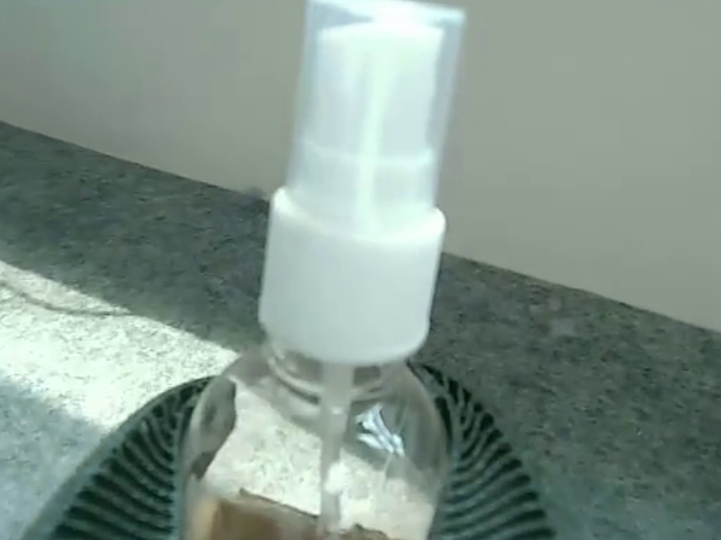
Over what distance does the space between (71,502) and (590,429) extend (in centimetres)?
18.2

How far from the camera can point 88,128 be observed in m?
0.353

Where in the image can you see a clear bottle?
(299,513)

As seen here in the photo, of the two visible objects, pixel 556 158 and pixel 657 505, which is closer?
pixel 657 505

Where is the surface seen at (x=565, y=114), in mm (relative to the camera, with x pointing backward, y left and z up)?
(-251, -79, 60)

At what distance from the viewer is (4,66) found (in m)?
0.355

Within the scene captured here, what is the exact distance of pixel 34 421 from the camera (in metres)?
0.201

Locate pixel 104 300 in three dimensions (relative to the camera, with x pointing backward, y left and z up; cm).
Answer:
(-25.1, 10.1, -1.2)

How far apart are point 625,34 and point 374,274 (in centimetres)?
19.0

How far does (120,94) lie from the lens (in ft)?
1.091

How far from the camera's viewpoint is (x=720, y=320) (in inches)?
10.56

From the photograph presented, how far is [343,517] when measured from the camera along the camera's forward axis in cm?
8.7

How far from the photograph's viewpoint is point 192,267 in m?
0.274

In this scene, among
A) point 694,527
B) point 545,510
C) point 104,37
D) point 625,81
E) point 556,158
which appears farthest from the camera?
point 104,37

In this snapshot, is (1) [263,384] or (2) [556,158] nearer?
(1) [263,384]

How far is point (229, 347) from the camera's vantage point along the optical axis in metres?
0.236

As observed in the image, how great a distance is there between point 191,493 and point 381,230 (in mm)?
46

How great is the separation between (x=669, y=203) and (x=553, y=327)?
65 mm
